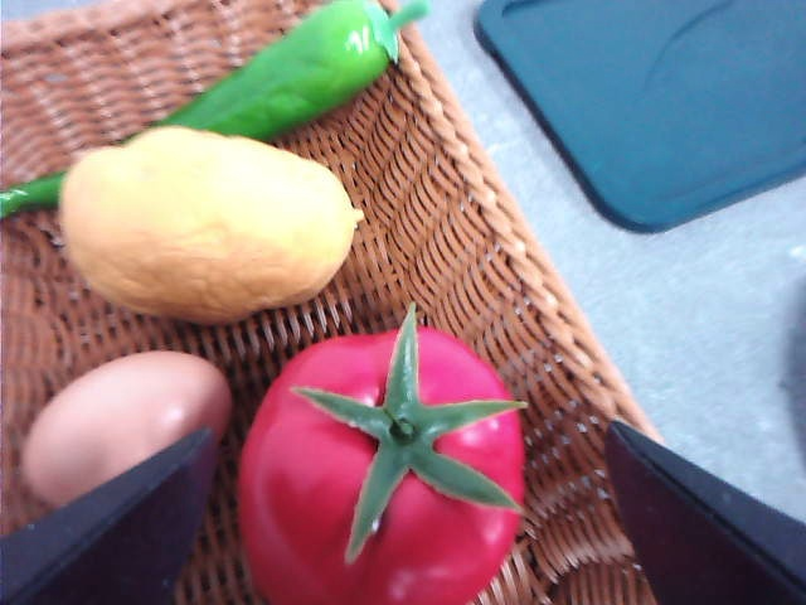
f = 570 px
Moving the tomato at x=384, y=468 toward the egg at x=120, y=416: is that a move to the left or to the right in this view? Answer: left
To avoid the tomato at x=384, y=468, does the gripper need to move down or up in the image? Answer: up
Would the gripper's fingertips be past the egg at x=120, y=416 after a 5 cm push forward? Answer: yes
